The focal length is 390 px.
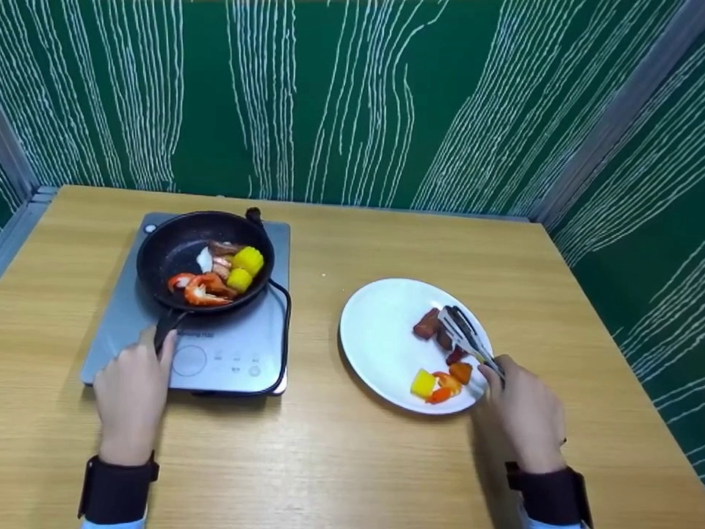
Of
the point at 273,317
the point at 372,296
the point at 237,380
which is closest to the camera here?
the point at 237,380

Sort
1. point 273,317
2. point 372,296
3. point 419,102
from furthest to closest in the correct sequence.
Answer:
point 419,102
point 372,296
point 273,317

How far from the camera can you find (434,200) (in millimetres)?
972

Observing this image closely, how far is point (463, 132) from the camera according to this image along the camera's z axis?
2.739 feet

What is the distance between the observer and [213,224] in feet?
2.14

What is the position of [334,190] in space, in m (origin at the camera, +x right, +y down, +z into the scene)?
(-0.042, -0.173, 0.908)

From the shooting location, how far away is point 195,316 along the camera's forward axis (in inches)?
22.38

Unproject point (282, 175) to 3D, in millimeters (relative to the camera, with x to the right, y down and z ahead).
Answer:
(-157, -198, 852)

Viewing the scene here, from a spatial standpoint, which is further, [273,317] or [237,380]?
[273,317]

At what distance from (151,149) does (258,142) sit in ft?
0.74

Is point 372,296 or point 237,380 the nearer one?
point 237,380

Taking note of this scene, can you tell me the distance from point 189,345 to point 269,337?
0.12m

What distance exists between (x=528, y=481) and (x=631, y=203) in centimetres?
61.3

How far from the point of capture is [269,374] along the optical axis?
1.746 feet

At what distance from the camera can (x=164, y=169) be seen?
0.80m

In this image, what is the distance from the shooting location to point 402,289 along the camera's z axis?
28.28 inches

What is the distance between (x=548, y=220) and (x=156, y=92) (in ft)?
3.04

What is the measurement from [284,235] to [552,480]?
52.3 centimetres

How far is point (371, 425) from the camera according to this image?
22.54 inches

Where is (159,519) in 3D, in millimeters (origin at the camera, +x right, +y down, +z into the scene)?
(-228, 303, 429)

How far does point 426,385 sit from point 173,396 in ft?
1.23

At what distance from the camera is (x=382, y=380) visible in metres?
0.60
